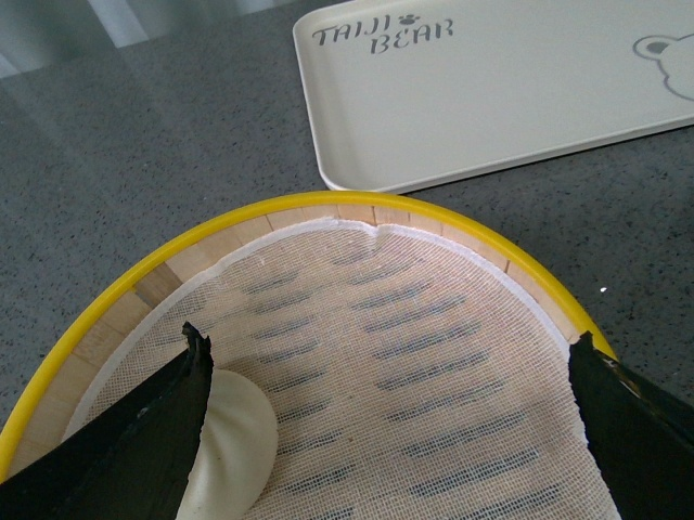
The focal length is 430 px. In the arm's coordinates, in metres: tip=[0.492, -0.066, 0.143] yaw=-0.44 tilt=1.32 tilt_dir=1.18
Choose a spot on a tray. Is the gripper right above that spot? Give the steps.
Tray: pixel (432, 92)
Where the gripper would land: (409, 478)
Error right in the image ≈ 0.048 m
Error up in the image ≈ 0.287 m
Image right, in the arm's axes = (cos(yaw), sin(yaw)) = (cos(-0.44), sin(-0.44)) = (0.905, -0.426)
Image up, in the arm's axes = (-sin(yaw), cos(yaw)) = (0.426, 0.905)
Move = error right × image right + error up × image up = 0.048 × (0.905, -0.426) + 0.287 × (0.426, 0.905) = (0.166, 0.239) m
New position = tip + move = (0.492, -0.066) + (0.166, 0.239) = (0.658, 0.173) m
Distance to move = √(0.166² + 0.239²) = 0.291 m
Lined up (within 0.02 m)? 0.291 ≥ 0.02, so no
